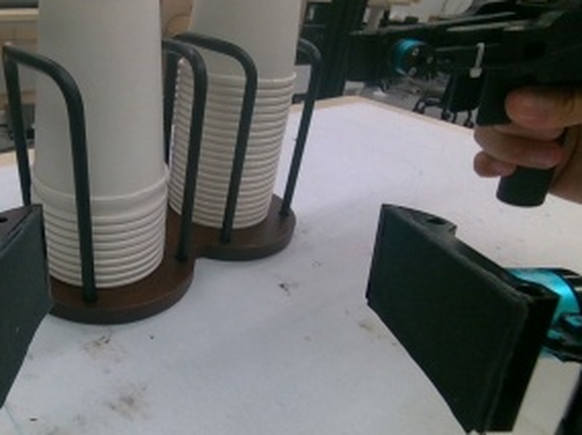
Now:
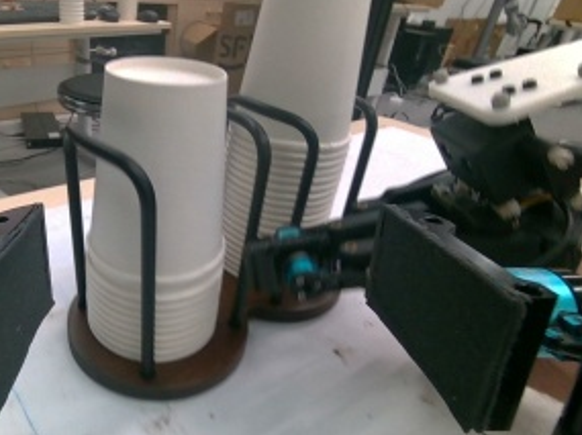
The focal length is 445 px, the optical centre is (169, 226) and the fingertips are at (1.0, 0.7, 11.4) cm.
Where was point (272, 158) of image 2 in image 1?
[209, 84]
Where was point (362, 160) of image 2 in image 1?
[309, 100]
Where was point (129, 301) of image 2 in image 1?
[66, 222]
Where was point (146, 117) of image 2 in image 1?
[77, 29]
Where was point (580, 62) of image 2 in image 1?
out of view
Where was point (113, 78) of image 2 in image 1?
out of view
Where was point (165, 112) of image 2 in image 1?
[96, 24]
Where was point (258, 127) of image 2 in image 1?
[196, 55]
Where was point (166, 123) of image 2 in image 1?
[98, 37]
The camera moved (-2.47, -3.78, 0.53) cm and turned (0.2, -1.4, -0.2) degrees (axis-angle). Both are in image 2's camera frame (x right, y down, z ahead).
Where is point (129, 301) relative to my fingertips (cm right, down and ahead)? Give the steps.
Same point in image 1: (66, 222)
Lens distortion: small
Corrected for the turn = (66, 222) rotated by (-0.2, 1.4, 0.2) degrees = (77, 223)
Parallax in y = 223 - 301 = -78 px
Pixels from centre = 223 - 226 = -3 px
Depth = (focal length · move down - pixels from centre · move ahead) / parallax = (445 · (-3.78) - (-3) · 0.53) / (-78) = (-1682.1 - (-1.59)) / (-78) = -1680.51 / (-78) = 21.5 cm
Right of the camera = (x - centre x) · depth / focal length = (129 - 169) · 21.5 / 445 = -1.9 cm
Down from the camera = (y - centre y) · depth / focal length = (301 - 226) · 21.5 / 445 = 3.6 cm
Offset = (right, down, depth) - fingertips = (-1.9, 3.6, 21.5) - (1.0, 0.7, 11.4) = (-2.9, 2.9, 10.1) cm
Between the fingers? no
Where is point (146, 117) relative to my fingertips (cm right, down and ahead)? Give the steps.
Same point in image 1: (77, 29)
Lens distortion: small
Corrected for the turn = (77, 29) rotated by (-0.2, 1.4, 0.2) degrees = (89, 31)
Parallax in y = 31 - 117 = -86 px
Pixels from centre = 31 - 226 = -195 px
Depth = (focal length · move down - pixels from centre · move ahead) / parallax = (445 · (-3.78) - (-195) · 0.53) / (-86) = (-1682.1 - (-103.35)) / (-86) = -1578.75 / (-86) = 18.4 cm
Right of the camera = (x - centre x) · depth / focal length = (146 - 169) · 18.4 / 445 = -1.0 cm
Down from the camera = (y - centre y) · depth / focal length = (117 - 226) · 18.4 / 445 = -4.5 cm
Offset = (right, down, depth) - fingertips = (-1.0, -4.5, 18.4) - (1.0, 0.7, 11.4) = (-2.0, -5.2, 7.0) cm
Between the fingers? no
